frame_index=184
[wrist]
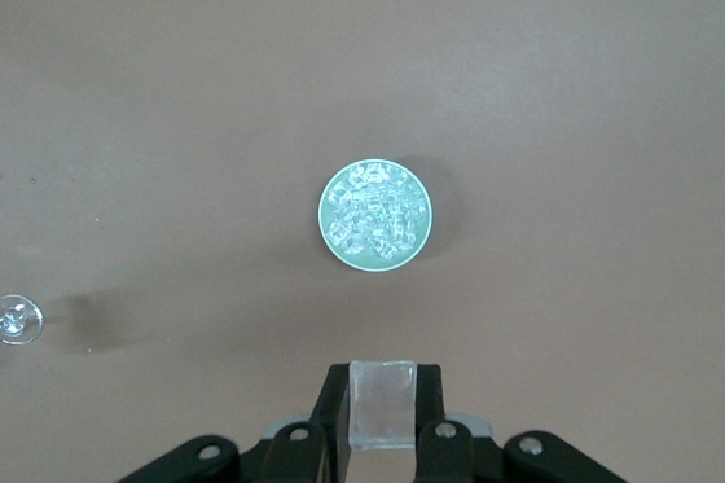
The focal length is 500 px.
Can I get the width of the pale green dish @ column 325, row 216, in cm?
about 13.6 cm
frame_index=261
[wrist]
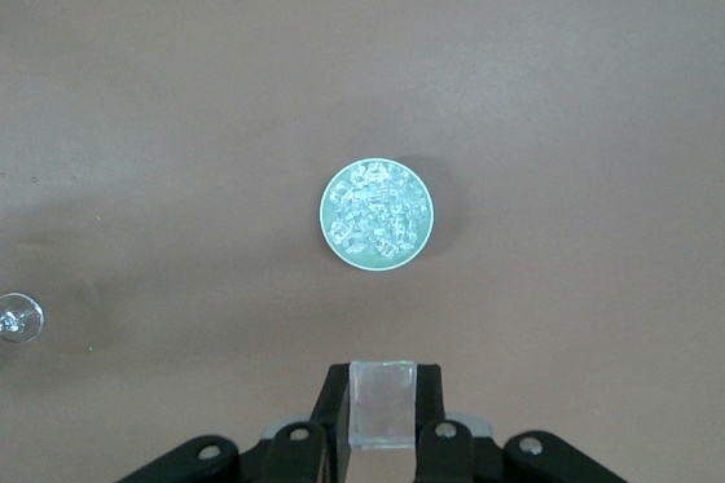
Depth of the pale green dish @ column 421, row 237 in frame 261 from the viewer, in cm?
about 60.4 cm
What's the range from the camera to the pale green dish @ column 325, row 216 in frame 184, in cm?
about 60.0 cm
